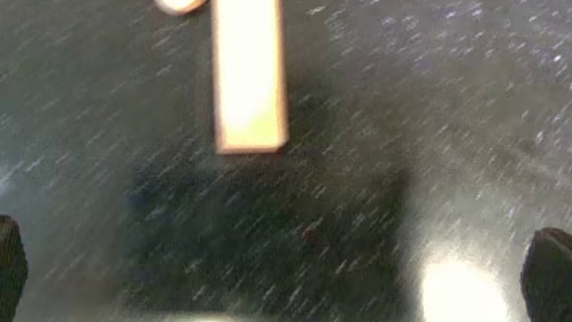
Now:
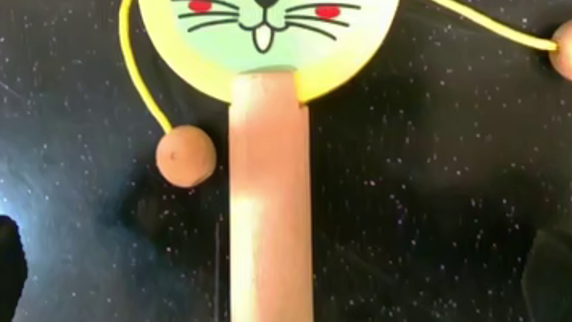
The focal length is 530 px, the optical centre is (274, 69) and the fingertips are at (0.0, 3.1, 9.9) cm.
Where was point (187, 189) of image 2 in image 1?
[178, 22]
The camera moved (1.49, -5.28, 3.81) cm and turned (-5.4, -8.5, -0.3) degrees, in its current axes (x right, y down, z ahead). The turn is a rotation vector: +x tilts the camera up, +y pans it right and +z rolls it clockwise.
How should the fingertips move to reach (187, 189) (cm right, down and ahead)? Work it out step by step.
Same point in image 1: (178, 22)
Lens distortion: small
Without the rotation = (178, 22) rotated by (5.4, 8.5, 0.3) degrees = (257, -28)
Disparity in y = -28 - 189 = -217 px
Pixels from centre = -28 - 69 = -97 px
Depth = (focal length * move down - pixels from centre * move ahead) / disparity = (530 * (-5.28) - (-97) * 3.81) / (-217) = (-2798.4 - (-369.57)) / (-217) = -2428.83 / (-217) = 11.2 cm
Right of the camera = (x - centre x) * depth / focal length = (187 - 274) * 11.2 / 530 = -1.8 cm
Down from the camera = (y - centre y) * depth / focal length = (189 - 69) * 11.2 / 530 = 2.5 cm
From the fingertips = (right, down, depth) - fingertips = (-1.8, 2.5, 11.2) - (0.0, 3.1, 9.9) = (-1.8, -0.6, 1.3) cm
Between the fingers? maybe
